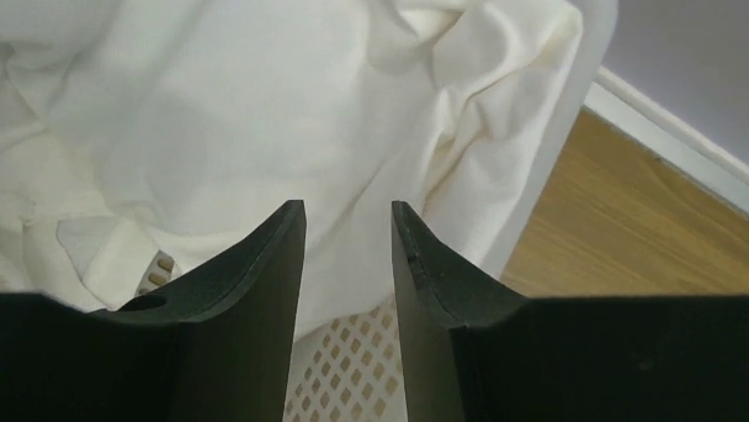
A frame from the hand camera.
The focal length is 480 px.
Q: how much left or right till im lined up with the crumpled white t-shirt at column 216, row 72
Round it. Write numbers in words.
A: eight centimetres to the left
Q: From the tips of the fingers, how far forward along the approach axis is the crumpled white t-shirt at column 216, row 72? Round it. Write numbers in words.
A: twelve centimetres
